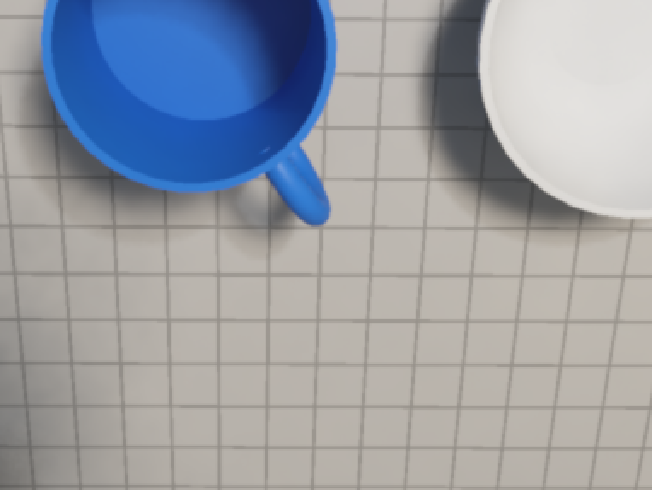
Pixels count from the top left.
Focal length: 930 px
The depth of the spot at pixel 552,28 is 0.365 metres.
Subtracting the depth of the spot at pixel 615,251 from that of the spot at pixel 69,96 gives -0.120 metres.
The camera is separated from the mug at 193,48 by 0.357 metres.
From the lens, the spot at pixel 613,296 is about 0.417 metres away.
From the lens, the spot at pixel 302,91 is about 0.321 metres away.
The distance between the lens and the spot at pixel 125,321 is 0.404 metres.
